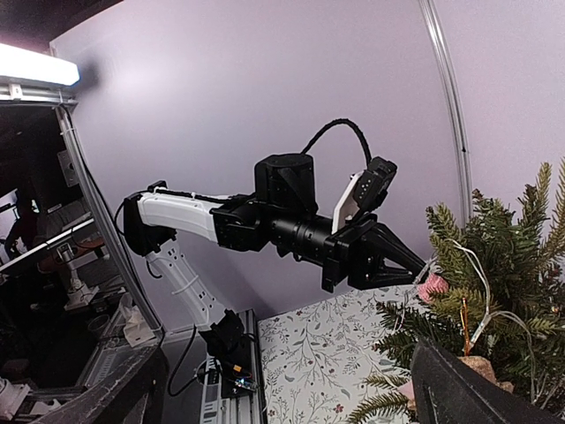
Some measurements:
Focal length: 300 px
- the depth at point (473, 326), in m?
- 0.152m.
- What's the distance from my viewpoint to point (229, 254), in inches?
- 31.3in.
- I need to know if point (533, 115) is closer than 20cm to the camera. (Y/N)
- N.
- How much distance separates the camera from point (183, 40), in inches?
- 24.8in.
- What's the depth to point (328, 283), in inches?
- 12.4in.
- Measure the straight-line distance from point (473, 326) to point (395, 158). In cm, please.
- 69.0cm.
